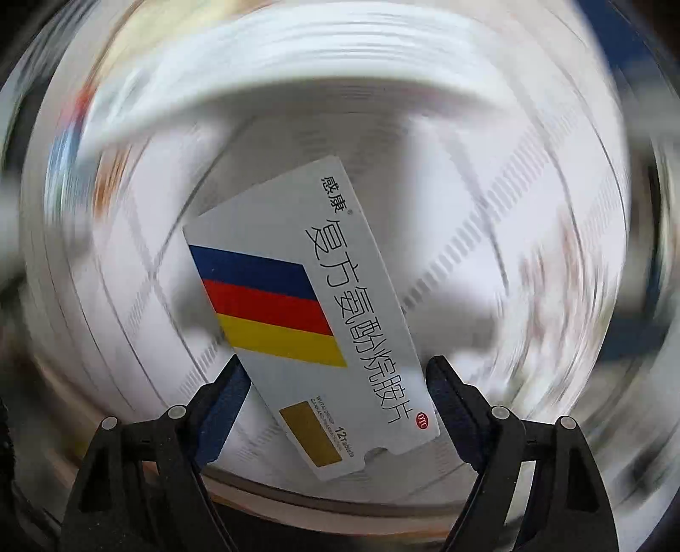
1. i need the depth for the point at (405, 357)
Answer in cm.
10.0 cm
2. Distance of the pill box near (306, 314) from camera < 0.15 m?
yes
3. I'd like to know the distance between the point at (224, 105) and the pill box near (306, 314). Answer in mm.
102 mm
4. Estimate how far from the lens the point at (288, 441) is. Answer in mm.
131 mm
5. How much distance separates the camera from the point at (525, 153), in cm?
8.3 cm
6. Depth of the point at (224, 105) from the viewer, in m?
0.091 m
